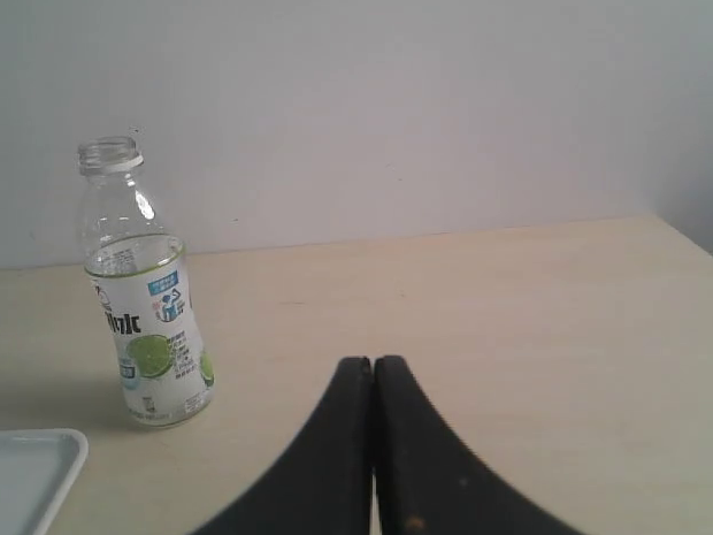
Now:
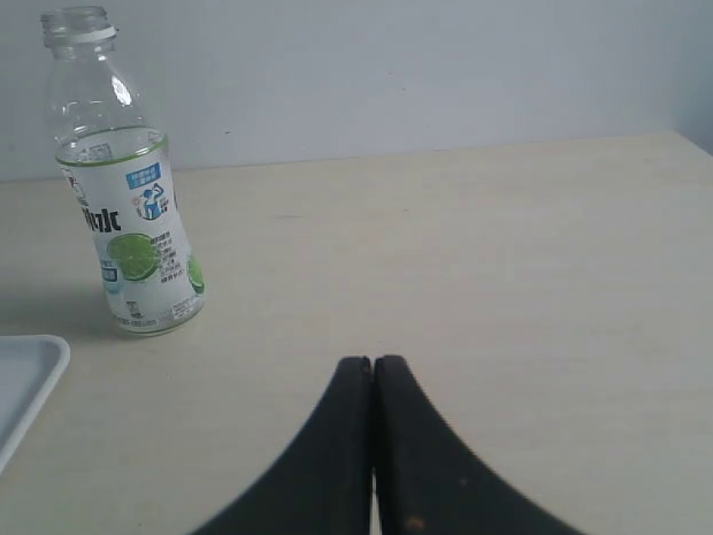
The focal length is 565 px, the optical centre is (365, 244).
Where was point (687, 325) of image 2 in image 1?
[670, 414]
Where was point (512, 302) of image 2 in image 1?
[506, 391]
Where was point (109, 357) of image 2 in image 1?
[125, 451]
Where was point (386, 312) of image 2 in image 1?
hidden
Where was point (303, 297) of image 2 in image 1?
[307, 387]
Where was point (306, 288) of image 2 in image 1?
[311, 377]
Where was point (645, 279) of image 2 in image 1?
[631, 367]
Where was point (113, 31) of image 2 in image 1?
[141, 159]
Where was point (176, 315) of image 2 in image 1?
[188, 409]
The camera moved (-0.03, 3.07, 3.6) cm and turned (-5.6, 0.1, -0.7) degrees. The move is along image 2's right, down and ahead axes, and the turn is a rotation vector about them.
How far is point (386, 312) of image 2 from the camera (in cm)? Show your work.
In image 1: hidden, so can't triangulate
Depth by eye ≈ 44.5 cm
